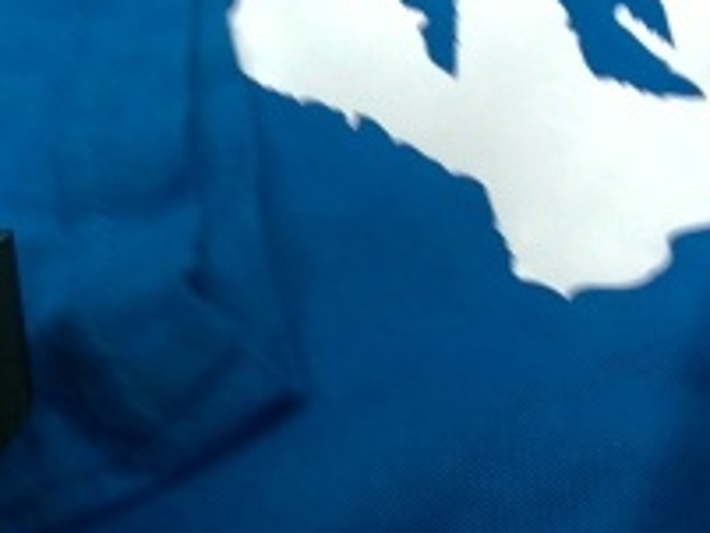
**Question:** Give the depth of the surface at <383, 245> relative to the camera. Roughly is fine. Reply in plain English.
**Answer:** The range from the camera to the surface at <383, 245> is 10 cm.

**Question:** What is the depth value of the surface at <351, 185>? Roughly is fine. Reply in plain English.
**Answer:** Along the camera's viewing axis, the surface at <351, 185> is 10 cm out.

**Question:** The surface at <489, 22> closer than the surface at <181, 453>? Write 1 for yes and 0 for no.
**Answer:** 0

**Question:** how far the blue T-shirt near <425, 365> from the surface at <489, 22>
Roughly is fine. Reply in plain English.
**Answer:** The straight-line distance between the blue T-shirt near <425, 365> and the surface at <489, 22> is 5 cm.

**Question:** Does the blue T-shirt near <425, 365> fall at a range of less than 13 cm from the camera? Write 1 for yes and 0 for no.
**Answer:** 1

